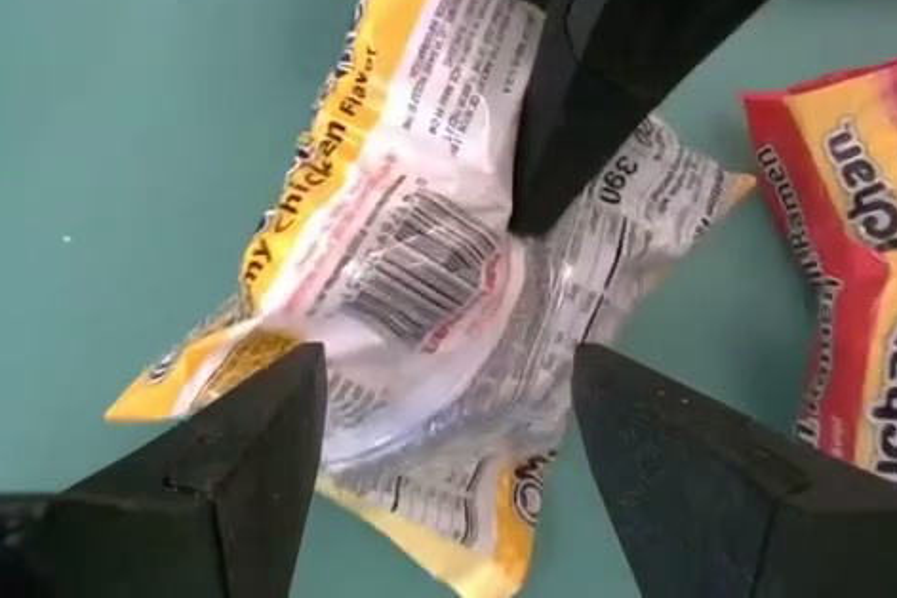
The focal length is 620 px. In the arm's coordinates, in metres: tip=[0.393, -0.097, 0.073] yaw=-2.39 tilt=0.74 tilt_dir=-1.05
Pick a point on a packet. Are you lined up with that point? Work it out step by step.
Packet: at (448, 305)
Spot straight below the gripper: (413, 396)
Offset right in the picture ≈ 0.005 m
Offset up in the picture ≈ 0.017 m
Picture right, in the arm's axes = (cos(yaw), sin(yaw)) = (cos(-2.39), sin(-2.39)) = (-0.731, -0.683)
Picture up, in the arm's axes = (-sin(yaw), cos(yaw)) = (0.683, -0.731)
Move = offset right × picture right + offset up × picture up = 0.005 × (-0.731, -0.683) + 0.017 × (0.683, -0.731) = (0.008, -0.016) m
Target = tip + move = (0.393, -0.097) + (0.008, -0.016) = (0.401, -0.113) m
Length of the move = √(0.008² + (-0.016)²) = 0.018 m
Lined up (within 0.02 m)? 0.018 < 0.02, so yes
